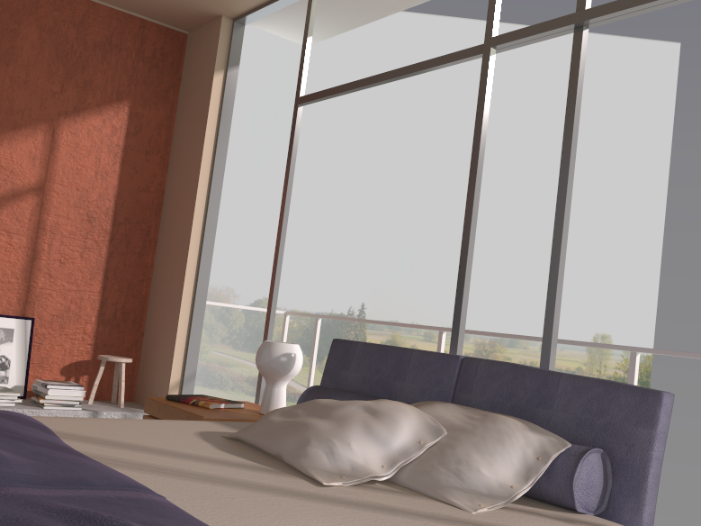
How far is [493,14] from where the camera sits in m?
3.68

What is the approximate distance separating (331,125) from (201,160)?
692 inches

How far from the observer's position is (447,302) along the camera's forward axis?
22430 millimetres

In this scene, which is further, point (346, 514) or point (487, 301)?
point (487, 301)

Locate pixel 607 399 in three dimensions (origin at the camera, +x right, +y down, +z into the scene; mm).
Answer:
(785, 416, 2400)

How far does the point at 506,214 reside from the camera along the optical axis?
22558mm

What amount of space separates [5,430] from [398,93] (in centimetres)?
2153

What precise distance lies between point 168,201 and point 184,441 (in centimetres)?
370

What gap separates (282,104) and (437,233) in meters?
5.84

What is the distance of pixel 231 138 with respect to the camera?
23.2m

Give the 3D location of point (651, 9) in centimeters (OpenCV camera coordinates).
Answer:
(117, -98, 305)

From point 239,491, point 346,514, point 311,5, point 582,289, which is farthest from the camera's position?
point 582,289

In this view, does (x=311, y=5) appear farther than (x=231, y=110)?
No

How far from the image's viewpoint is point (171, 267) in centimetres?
592

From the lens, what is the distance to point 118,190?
601cm

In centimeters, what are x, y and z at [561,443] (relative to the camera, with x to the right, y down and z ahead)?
(61, 53, 230)

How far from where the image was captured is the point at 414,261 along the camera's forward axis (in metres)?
22.6

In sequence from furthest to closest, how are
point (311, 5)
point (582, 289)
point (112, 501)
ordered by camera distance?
1. point (582, 289)
2. point (311, 5)
3. point (112, 501)

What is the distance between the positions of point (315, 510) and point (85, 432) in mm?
1074

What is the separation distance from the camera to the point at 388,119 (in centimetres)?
2300

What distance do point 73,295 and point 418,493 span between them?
420cm

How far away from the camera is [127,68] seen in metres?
6.05

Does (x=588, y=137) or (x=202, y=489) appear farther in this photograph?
(x=588, y=137)
